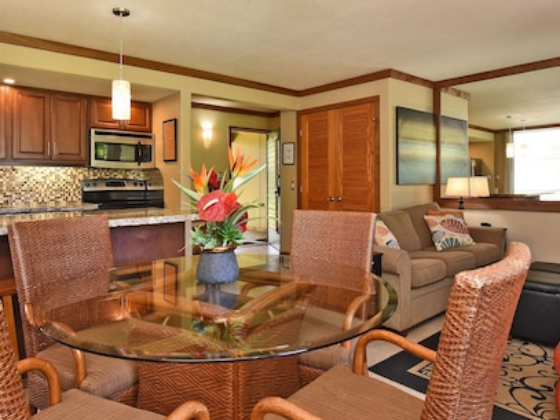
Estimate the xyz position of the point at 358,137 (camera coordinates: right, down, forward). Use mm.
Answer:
(969, -911, 5049)

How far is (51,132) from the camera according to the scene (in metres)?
4.45

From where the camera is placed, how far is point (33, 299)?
1.61 meters

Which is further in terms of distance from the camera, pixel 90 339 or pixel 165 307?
pixel 165 307

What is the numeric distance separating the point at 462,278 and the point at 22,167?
494 centimetres

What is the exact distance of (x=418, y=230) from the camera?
444 cm

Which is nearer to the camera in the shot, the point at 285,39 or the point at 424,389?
the point at 424,389

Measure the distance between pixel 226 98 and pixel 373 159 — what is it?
1931 millimetres

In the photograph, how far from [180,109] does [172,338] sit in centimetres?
371

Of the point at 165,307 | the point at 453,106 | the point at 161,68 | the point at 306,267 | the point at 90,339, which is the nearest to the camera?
the point at 90,339

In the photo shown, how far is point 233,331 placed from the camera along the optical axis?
1.29 m

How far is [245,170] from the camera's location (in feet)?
5.48

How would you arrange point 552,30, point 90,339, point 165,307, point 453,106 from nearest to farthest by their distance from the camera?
point 90,339, point 165,307, point 552,30, point 453,106

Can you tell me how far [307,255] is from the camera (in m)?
2.24

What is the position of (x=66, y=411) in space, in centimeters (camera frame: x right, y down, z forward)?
(-61, 57, 120)

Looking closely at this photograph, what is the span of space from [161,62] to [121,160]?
135cm

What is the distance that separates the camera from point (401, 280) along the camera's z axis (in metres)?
3.09

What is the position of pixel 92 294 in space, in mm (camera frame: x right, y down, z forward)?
(-770, 342, 1693)

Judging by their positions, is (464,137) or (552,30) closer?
(552,30)

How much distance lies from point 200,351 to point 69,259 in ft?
3.50

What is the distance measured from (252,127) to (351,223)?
494 cm

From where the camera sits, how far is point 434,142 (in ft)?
17.4

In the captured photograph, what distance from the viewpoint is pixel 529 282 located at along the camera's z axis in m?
2.98
